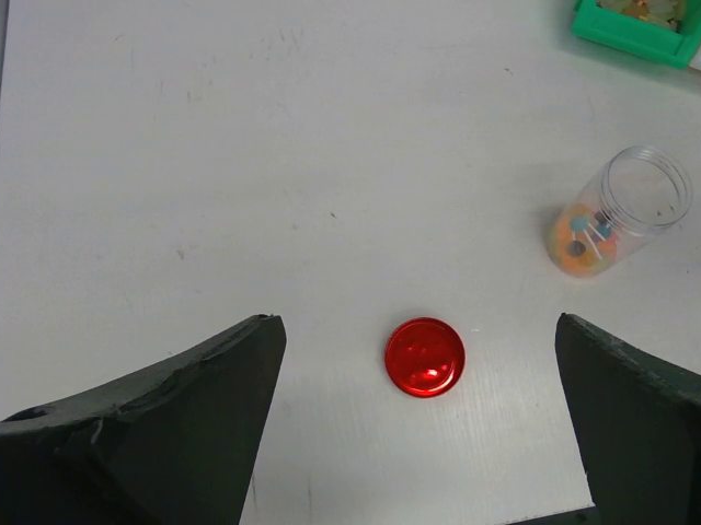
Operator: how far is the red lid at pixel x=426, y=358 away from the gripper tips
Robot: Something like 10 inches.
